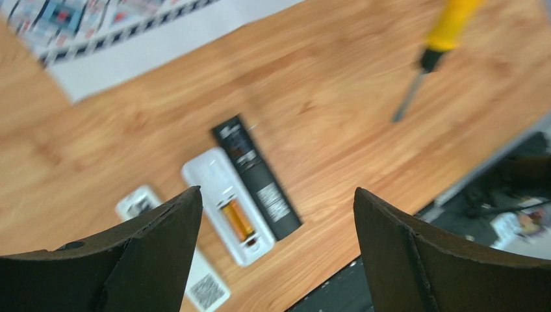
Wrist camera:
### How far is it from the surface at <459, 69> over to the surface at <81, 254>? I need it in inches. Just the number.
20.3

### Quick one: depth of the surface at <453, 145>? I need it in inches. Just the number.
16.6

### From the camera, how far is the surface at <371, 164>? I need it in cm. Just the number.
38.0

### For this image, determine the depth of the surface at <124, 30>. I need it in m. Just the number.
0.298

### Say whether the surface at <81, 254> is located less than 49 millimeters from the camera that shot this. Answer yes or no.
no

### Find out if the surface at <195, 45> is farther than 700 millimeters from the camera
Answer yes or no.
no

